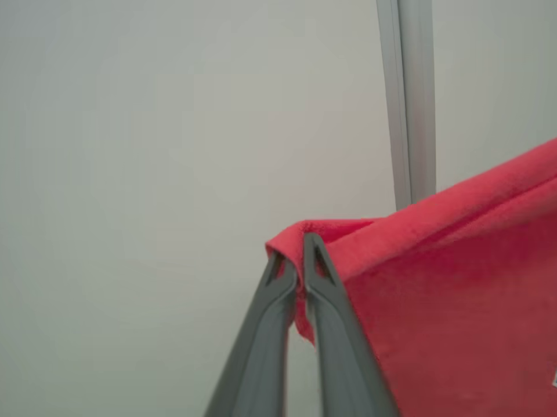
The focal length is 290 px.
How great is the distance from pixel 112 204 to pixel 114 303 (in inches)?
5.29

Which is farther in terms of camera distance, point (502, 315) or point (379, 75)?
point (379, 75)

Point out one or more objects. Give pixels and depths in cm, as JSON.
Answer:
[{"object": "pale wall", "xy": [108, 174], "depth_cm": 32.1}, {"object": "metal strip", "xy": [407, 105], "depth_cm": 36.8}, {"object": "garment", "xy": [484, 278], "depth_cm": 16.1}]

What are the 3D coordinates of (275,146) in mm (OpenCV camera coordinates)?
(-3, -75, 348)

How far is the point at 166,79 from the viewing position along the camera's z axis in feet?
0.978

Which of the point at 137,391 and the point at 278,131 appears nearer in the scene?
the point at 278,131

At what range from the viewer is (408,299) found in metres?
0.156

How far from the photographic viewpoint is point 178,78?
0.300 metres

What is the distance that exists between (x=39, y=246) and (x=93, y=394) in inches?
9.55

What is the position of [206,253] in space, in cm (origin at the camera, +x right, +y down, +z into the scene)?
(-9.1, 5.9, 38.1)

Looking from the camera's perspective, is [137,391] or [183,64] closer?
[183,64]

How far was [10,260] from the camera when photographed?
13.03 inches

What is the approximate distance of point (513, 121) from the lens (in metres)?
0.401

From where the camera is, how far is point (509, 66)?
1.204 feet

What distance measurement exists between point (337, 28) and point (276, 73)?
87mm

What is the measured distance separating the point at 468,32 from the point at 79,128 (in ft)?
1.552

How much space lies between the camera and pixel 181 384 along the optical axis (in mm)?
452

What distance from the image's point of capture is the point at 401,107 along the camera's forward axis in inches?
14.29
